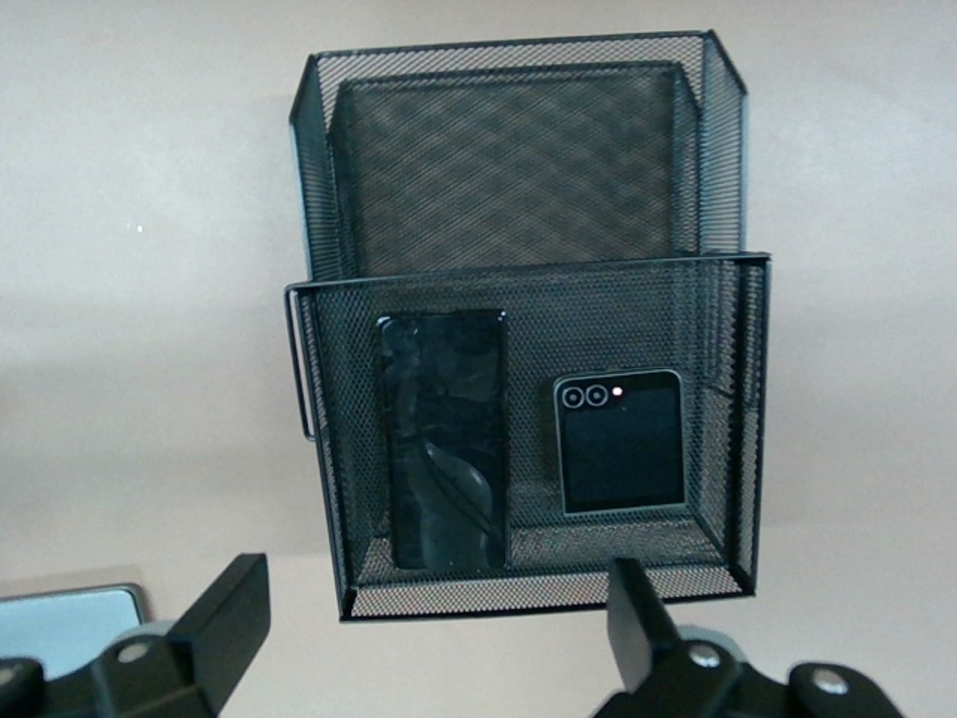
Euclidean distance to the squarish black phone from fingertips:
190 millimeters
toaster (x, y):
not in this picture
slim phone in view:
yep
